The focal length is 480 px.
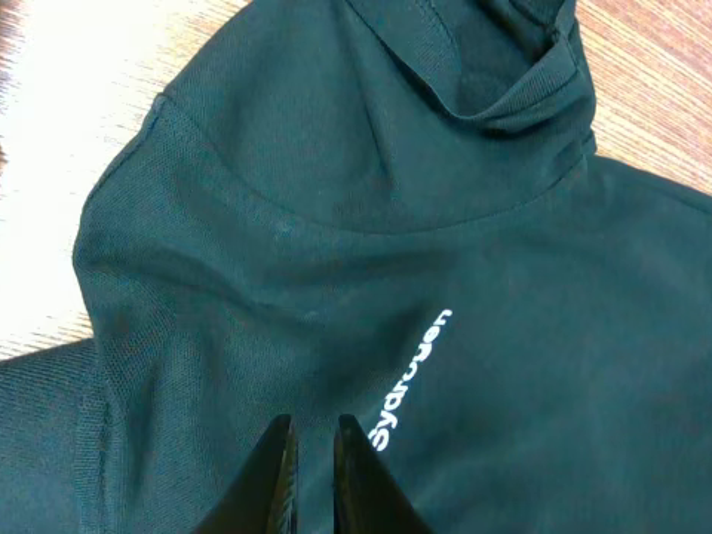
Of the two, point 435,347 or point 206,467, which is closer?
point 206,467

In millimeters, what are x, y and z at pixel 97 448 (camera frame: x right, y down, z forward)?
(-86, 60, 152)

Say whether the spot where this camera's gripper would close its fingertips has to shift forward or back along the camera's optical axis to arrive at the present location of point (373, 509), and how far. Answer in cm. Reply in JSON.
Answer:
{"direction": "back", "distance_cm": 3.5}

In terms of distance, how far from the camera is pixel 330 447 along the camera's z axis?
183 millimetres

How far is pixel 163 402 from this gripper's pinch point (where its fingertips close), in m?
0.088

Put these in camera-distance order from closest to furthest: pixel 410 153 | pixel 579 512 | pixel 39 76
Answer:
1. pixel 39 76
2. pixel 410 153
3. pixel 579 512

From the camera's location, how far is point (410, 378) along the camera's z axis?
0.201 m

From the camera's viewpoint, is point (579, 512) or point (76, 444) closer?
point (76, 444)

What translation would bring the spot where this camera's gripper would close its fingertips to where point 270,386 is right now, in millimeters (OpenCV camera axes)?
(-24, 11, 84)

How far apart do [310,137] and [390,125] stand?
0.034 meters

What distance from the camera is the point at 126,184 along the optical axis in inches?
6.14

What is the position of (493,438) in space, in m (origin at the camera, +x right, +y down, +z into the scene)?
(0.061, 0.077, 0.220)

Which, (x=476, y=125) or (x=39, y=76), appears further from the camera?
(x=476, y=125)

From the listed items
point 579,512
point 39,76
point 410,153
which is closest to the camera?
point 39,76

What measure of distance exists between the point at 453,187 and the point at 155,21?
0.426ft

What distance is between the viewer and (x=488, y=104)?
20.8cm

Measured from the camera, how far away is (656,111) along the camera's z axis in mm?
254

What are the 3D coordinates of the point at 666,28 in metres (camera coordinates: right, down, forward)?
(0.157, -0.121, 0.255)

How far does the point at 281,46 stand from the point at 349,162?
1.95 inches

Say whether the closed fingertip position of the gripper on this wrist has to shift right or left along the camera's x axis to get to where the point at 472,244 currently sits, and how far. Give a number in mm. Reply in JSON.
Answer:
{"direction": "right", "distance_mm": 58}

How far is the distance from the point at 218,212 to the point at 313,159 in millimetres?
42

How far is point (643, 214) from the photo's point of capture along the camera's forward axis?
0.245 meters

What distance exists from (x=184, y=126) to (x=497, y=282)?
0.477 feet

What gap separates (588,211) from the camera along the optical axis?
9.16 inches

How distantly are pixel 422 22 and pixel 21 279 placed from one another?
17.2 cm

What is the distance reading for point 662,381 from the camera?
0.851 ft

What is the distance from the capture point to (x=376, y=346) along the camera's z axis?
196 millimetres
